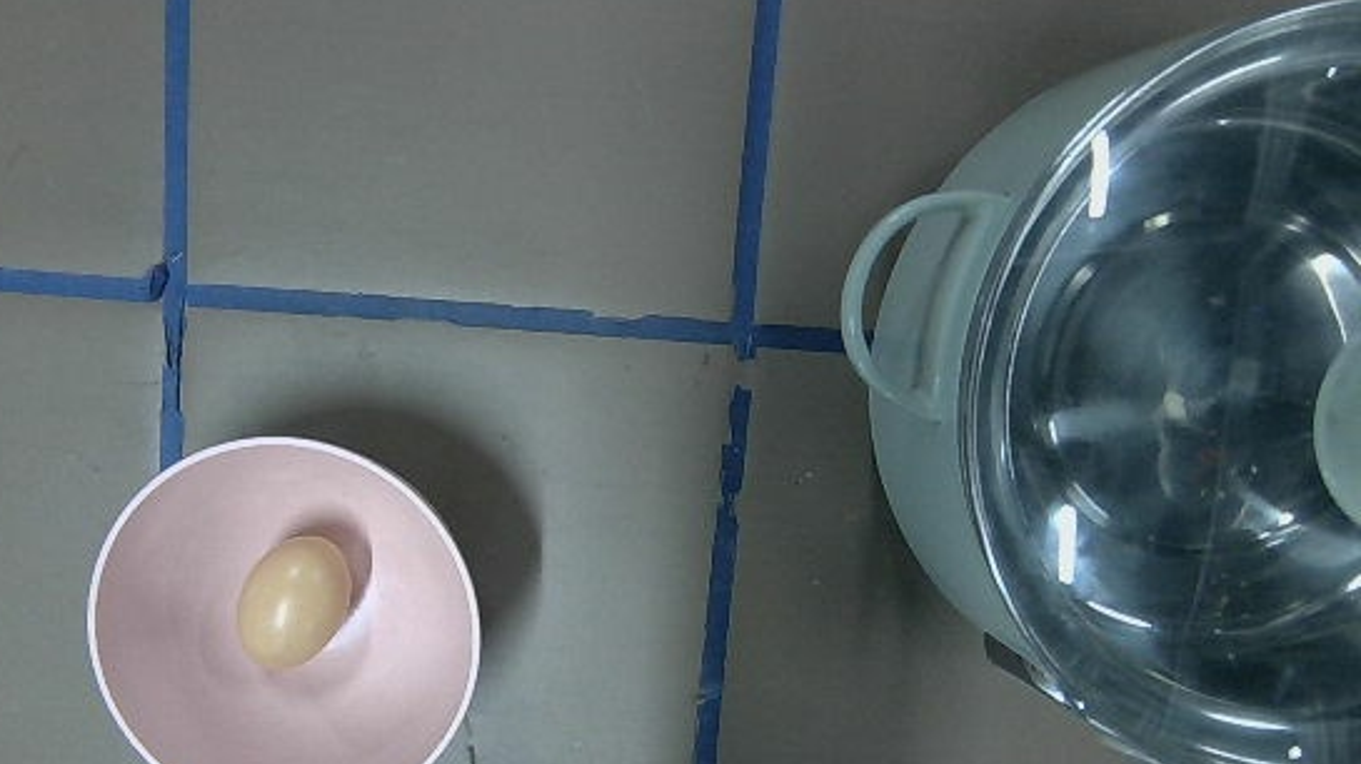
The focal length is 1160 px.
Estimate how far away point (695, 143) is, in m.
0.471
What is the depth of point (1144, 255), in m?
0.434
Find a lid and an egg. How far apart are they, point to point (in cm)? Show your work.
Lid: at (1164, 378), depth ≈ 44.3 cm
Egg: at (293, 612), depth ≈ 47.3 cm
Difference in the image plane ≈ 35.3 cm
Depth difference = 47.3 − 44.3 = 3.0 cm
Distance = √(difference in the image plane² + depth difference²) = √(35.3² + 3.0²) = 35.4 cm
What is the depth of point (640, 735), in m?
0.509
